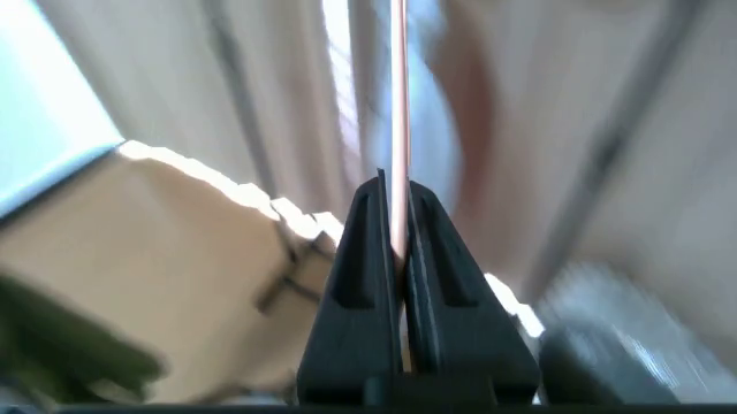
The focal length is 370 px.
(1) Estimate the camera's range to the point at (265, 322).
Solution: Approximately 1.22 metres.
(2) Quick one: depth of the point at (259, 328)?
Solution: Estimated at 1.21 metres.
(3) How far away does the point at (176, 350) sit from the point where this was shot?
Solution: I'd estimate 1.19 metres.
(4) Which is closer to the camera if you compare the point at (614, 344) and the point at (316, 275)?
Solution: Pretty sure it's the point at (614, 344).
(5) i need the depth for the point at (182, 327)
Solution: Looks like 1.24 metres.
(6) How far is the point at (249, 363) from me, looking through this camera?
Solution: Close to 1.15 metres.
